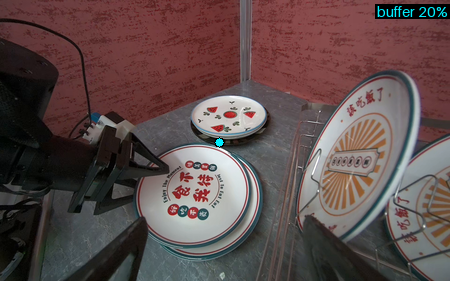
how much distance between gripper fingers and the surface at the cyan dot 288 mm.
